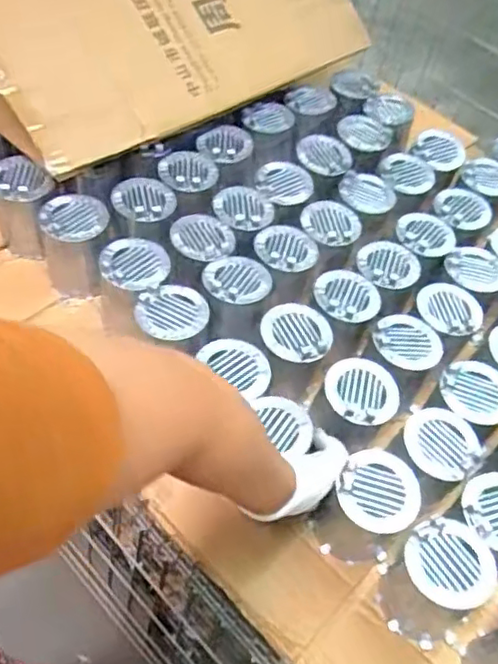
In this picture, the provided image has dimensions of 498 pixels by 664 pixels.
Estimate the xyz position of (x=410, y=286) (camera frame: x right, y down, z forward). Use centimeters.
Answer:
(21.4, -6.0, 81.1)

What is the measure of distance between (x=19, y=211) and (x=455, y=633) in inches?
29.11

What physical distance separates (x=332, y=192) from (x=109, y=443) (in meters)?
0.786

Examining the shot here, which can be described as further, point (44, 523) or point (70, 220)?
point (70, 220)

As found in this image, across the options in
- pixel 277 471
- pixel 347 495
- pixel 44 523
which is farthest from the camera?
pixel 347 495

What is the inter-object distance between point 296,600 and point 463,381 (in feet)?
1.040

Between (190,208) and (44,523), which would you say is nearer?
(44,523)

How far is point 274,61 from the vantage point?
3.535 feet

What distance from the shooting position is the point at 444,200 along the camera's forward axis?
2.986 feet

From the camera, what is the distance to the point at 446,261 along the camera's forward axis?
83.8 cm

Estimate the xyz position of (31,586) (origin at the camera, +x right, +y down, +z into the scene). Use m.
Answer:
(-0.398, 0.466, 1.093)

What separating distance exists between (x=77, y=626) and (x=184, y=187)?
817 millimetres

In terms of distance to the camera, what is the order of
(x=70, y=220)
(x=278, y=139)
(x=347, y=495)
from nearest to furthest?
(x=347, y=495)
(x=70, y=220)
(x=278, y=139)

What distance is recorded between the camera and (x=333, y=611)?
2.149 ft

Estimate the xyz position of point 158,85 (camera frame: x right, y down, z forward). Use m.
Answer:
(-0.165, -0.449, 1.132)

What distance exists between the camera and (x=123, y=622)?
0.943m

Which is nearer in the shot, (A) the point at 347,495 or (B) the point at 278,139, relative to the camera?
(A) the point at 347,495

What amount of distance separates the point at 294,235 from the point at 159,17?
375 millimetres

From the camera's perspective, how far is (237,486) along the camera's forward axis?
44.7cm

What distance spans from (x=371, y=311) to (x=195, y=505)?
324mm

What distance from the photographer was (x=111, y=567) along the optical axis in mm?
902

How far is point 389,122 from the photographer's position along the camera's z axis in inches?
39.48

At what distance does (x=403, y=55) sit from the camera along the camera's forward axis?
1.255 m
